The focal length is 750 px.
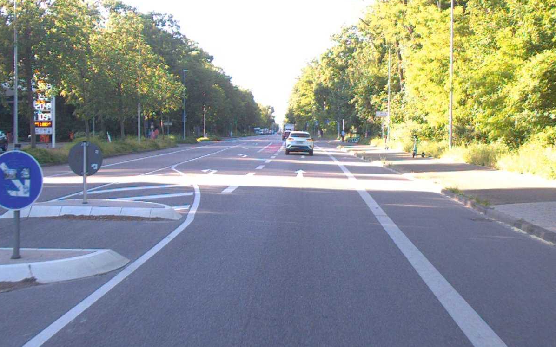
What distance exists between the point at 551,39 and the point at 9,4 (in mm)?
23931

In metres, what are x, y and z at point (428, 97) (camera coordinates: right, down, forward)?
(9.28, -4.45, 45.62)

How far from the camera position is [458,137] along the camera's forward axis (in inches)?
1579

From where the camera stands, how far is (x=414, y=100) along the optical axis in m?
51.4

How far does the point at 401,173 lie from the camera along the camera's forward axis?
1074 inches

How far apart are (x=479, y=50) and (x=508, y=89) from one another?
18.0 feet

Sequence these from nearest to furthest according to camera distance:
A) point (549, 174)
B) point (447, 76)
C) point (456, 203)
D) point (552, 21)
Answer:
point (456, 203) → point (549, 174) → point (552, 21) → point (447, 76)

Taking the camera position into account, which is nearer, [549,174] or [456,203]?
[456,203]

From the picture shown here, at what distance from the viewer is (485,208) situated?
15.1 m

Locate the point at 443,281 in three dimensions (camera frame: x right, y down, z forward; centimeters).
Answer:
(173, 107, 783)

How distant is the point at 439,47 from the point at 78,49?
19.6m

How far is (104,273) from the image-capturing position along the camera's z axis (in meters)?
8.17

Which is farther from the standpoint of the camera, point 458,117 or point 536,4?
point 458,117

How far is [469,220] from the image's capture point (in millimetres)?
13435

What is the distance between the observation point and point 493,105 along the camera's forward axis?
96.6ft

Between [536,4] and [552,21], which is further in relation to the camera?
[536,4]

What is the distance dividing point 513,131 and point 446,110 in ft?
42.6

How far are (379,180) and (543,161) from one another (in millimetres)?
5059

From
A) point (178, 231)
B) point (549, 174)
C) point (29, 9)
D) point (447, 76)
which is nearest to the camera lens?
point (178, 231)

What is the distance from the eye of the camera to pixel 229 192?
18.4 metres

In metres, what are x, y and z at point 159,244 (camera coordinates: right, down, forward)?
(-1.57, 0.90, 10.16)

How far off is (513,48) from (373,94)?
47348 mm

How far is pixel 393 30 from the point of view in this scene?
2690 inches
